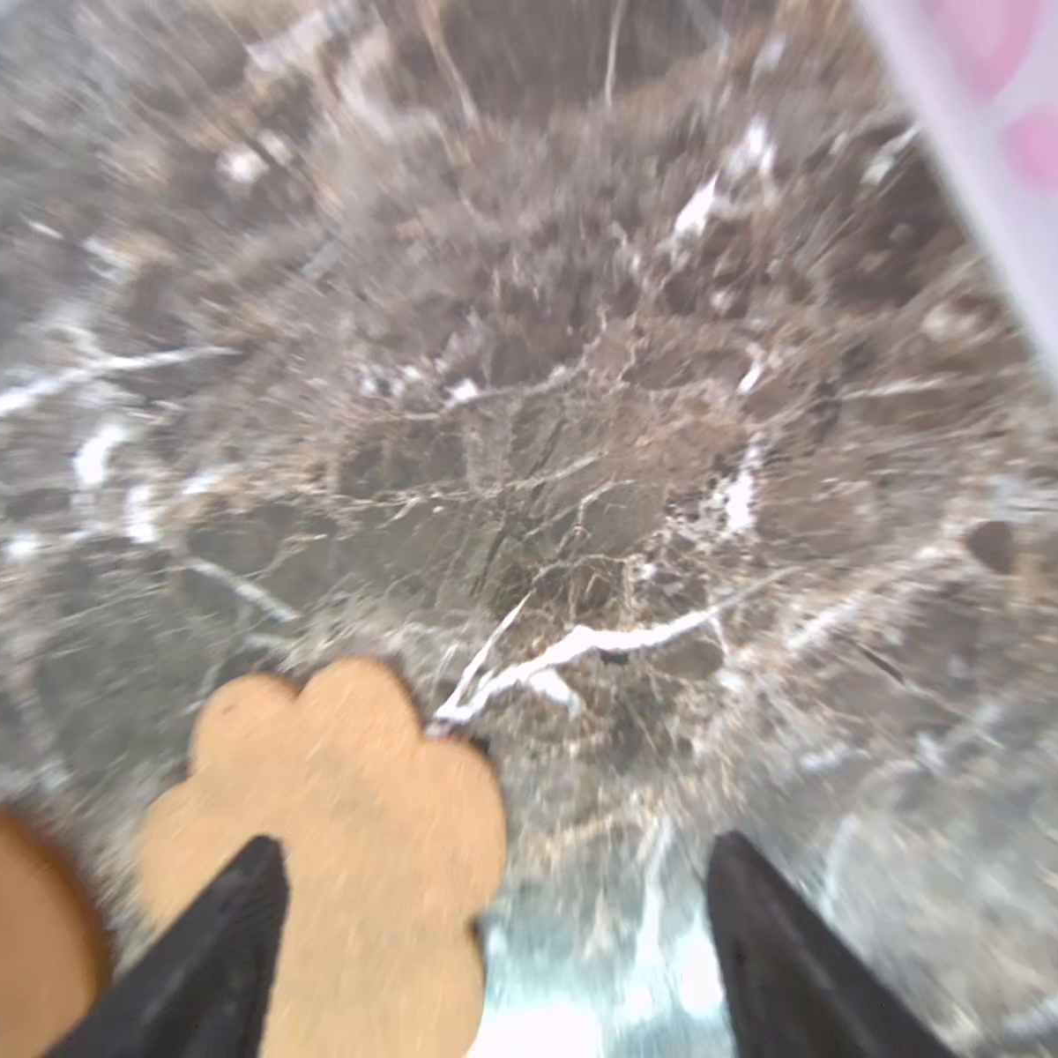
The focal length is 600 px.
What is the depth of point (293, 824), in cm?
18.7
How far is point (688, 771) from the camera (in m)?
0.19
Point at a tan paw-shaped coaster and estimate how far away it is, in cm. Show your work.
Pixel: (316, 769)
Opposite edges: (141, 858), (504, 858)
Apparent size = 504 - 141 = 363 px
Actual size ≈ 11.6 cm
Depth = focal length × actual size / apparent size = 600 × 11.6 / 363 = 19.2 cm
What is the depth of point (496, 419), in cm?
19.8
